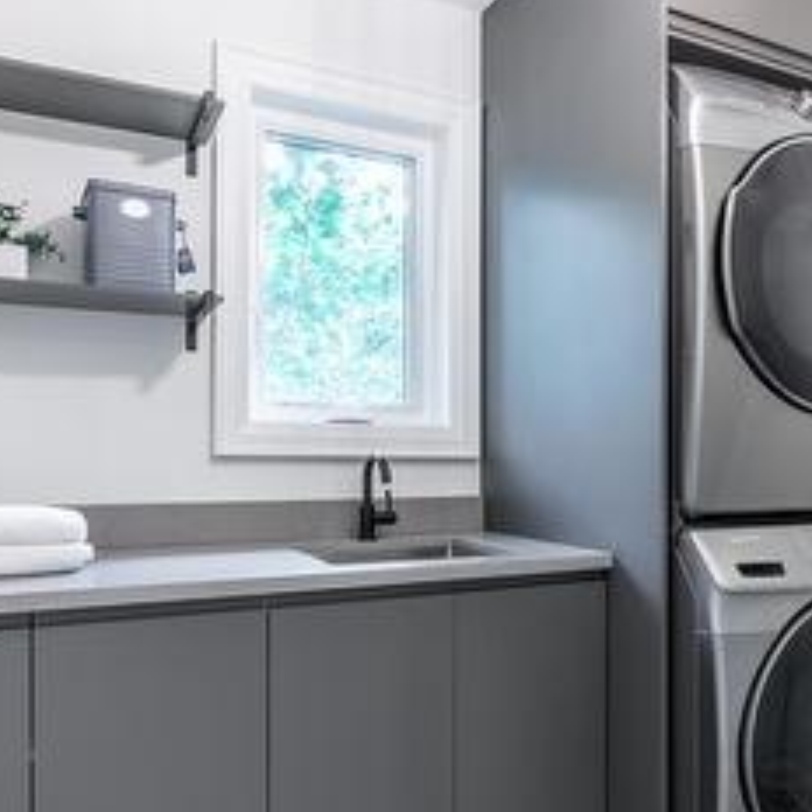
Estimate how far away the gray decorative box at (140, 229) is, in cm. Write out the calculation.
Endpoints: (81, 257), (191, 257)
Physical size ≈ 24.7 cm
Size in pixels = 191 − 81 = 110 px
Focal length ≈ 810 px
Distance from the camera = focal length × physical size ÷ size in pixels = 810 × 24.7 ÷ 110 = 181.9 cm
